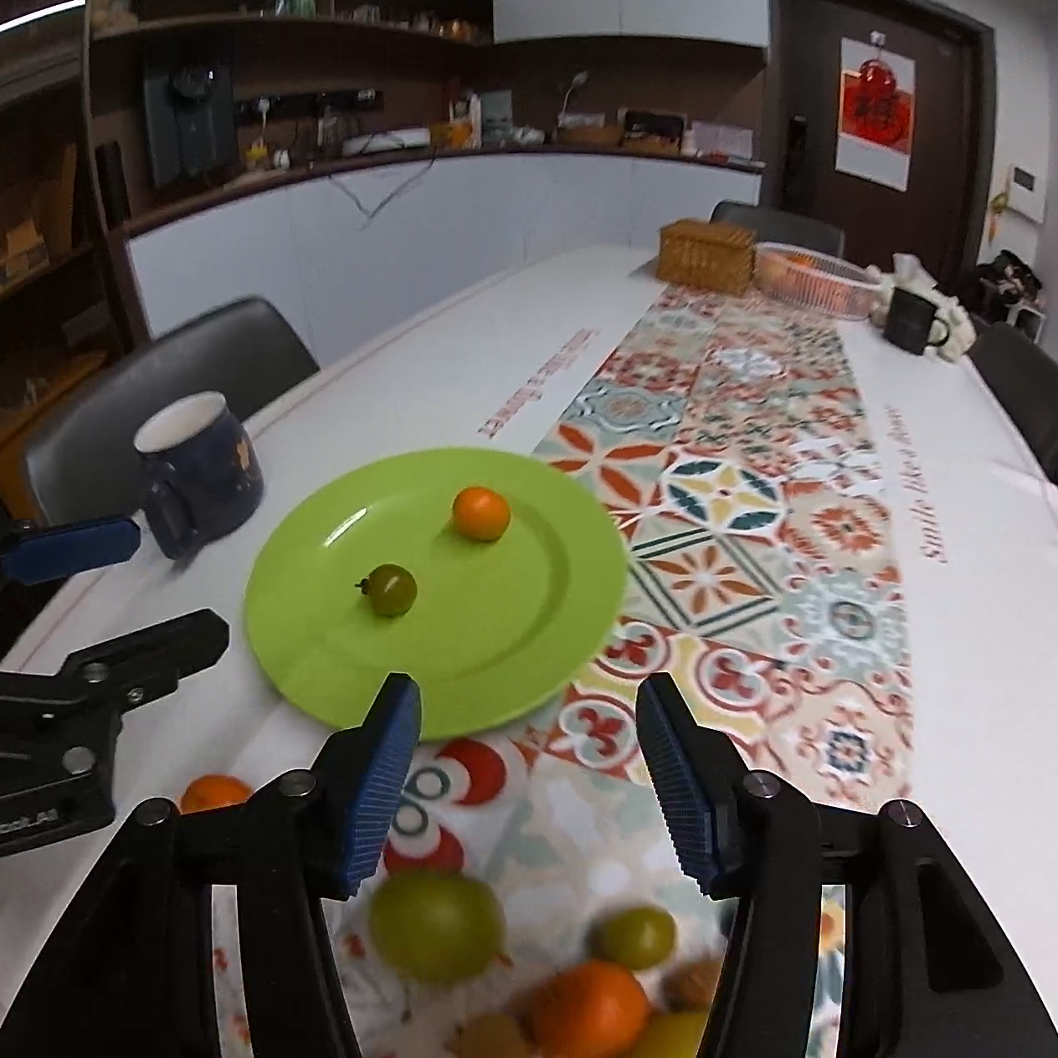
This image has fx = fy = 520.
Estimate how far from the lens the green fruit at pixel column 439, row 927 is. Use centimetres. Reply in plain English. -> The camera sees the green fruit at pixel column 439, row 927 at a depth of 13.1 cm.
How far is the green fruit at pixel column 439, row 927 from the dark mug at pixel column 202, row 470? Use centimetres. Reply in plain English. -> The distance from the green fruit at pixel column 439, row 927 to the dark mug at pixel column 202, row 470 is 30.7 cm.
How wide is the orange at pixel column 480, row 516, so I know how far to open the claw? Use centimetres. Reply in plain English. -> The width of the orange at pixel column 480, row 516 is 3.4 cm.
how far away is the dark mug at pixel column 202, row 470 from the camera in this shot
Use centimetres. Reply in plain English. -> Seen from the camera, the dark mug at pixel column 202, row 470 lies at a depth of 29.7 cm.
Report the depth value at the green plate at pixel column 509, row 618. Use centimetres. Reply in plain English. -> The range from the camera to the green plate at pixel column 509, row 618 is 27.4 cm.
